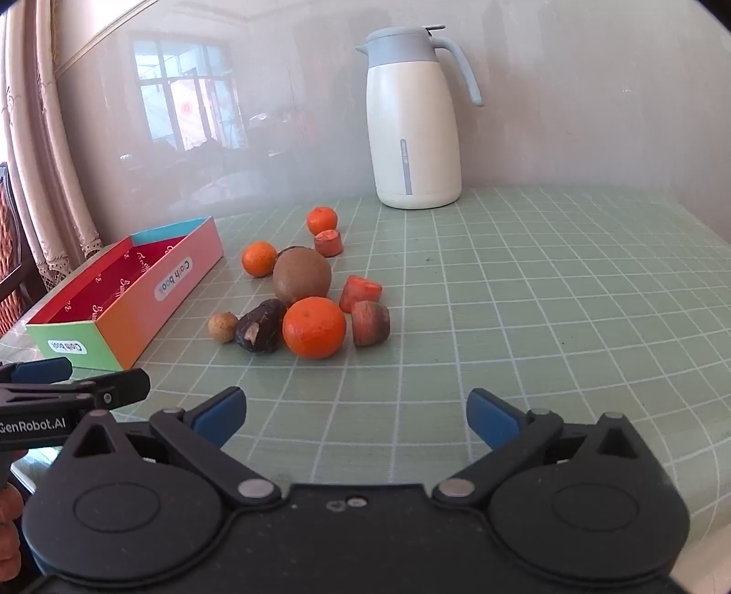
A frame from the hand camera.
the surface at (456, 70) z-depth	42.5cm
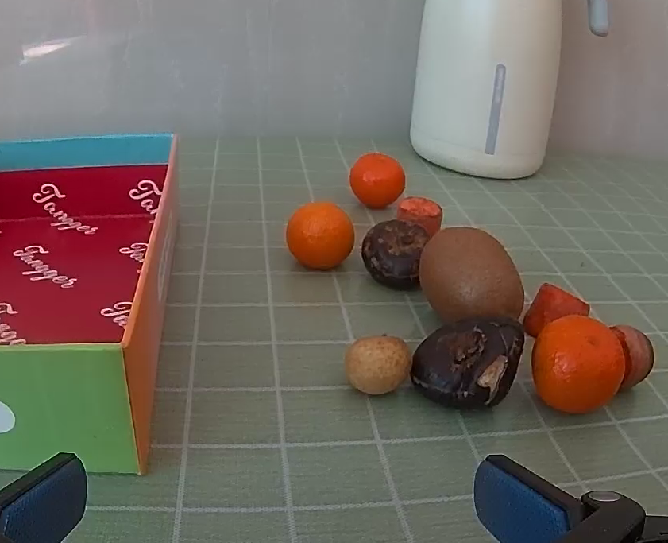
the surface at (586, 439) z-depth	23.0cm
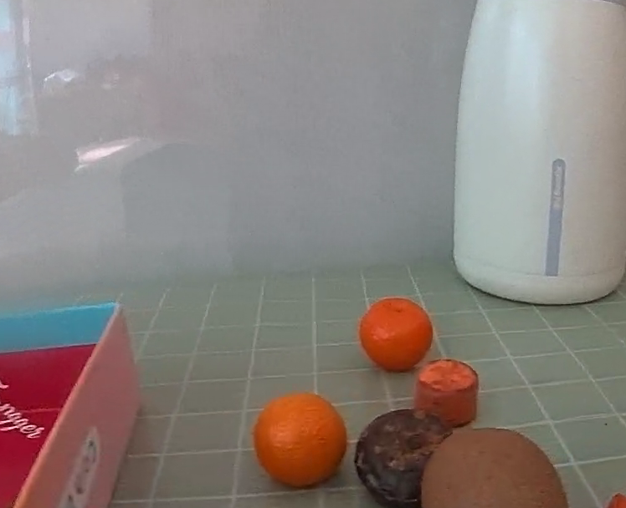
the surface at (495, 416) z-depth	28.6cm
